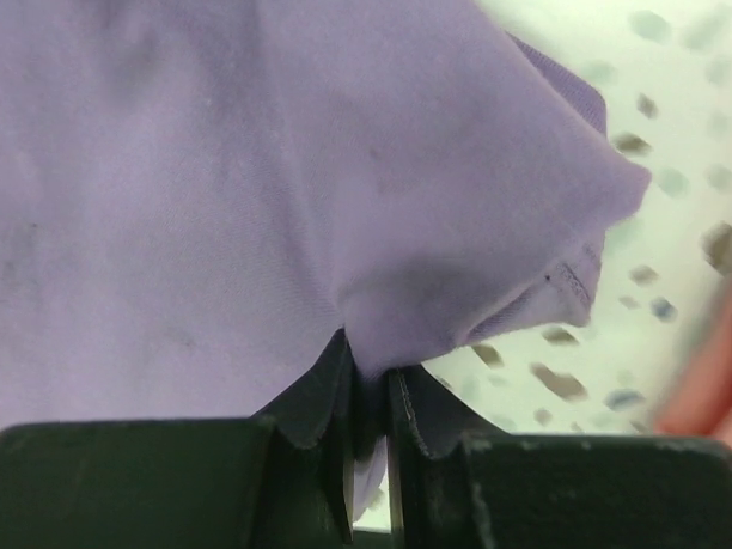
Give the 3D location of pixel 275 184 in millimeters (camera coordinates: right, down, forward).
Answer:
(-29, -29, 151)

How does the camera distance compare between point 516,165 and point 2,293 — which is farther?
point 2,293

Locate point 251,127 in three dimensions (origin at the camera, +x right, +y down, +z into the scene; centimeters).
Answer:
(-3.5, -4.5, 14.6)

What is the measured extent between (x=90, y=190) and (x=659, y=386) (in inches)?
9.49

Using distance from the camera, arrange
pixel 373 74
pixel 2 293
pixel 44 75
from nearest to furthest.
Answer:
pixel 373 74 → pixel 44 75 → pixel 2 293

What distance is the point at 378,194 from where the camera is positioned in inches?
5.63

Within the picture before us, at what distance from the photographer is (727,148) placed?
0.504 ft

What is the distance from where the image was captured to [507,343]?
0.194 m

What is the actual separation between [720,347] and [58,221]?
255 mm

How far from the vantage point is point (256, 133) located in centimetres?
14.6

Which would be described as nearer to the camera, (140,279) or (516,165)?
(516,165)

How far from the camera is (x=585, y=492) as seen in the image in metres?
0.030

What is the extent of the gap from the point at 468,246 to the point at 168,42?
0.110 meters

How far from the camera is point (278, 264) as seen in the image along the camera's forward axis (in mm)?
161

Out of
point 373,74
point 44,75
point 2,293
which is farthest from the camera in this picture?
point 2,293

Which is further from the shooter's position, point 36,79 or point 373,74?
point 36,79

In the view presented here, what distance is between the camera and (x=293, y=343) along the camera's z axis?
17.5 cm

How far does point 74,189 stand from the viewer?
0.158m

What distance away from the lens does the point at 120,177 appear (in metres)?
0.154

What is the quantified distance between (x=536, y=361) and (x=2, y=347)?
0.220m

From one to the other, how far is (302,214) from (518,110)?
0.071 m

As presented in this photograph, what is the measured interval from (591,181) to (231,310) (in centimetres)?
12.6

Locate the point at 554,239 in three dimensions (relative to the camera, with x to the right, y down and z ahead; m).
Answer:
(0.058, -0.011, 0.143)
